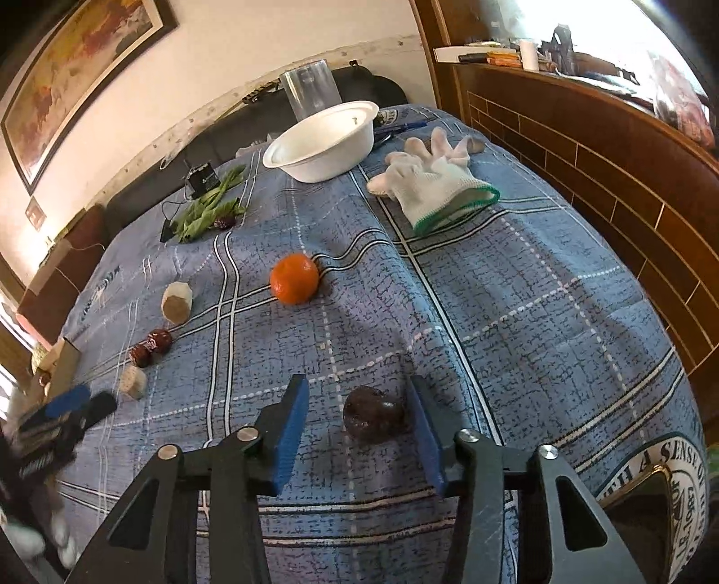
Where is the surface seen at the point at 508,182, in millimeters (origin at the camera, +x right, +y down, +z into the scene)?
(133, -110, 194)

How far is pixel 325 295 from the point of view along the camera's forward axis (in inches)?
7.00

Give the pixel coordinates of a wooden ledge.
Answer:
[606,148]

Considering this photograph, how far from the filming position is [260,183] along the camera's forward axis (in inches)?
14.18

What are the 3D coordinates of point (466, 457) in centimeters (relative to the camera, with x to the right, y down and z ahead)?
(3.3, 4.3, 6.8)

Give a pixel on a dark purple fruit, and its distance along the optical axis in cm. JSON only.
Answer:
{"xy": [375, 420], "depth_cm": 10.9}

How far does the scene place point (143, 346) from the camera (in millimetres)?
193

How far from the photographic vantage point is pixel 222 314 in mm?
199

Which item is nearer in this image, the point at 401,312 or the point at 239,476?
the point at 239,476

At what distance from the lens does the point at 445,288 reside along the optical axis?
0.16 meters

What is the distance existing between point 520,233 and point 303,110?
14.90 inches

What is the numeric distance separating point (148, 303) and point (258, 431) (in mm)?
270

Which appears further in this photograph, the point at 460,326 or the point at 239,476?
the point at 460,326

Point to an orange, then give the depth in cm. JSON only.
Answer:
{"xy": [295, 277], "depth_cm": 16.8}

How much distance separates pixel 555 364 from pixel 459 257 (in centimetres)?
8.9

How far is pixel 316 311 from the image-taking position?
173 millimetres

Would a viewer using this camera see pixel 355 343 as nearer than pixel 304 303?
Yes

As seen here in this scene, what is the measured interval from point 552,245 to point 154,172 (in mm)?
1657

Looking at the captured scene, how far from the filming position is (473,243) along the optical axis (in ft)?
0.55

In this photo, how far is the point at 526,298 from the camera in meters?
0.13
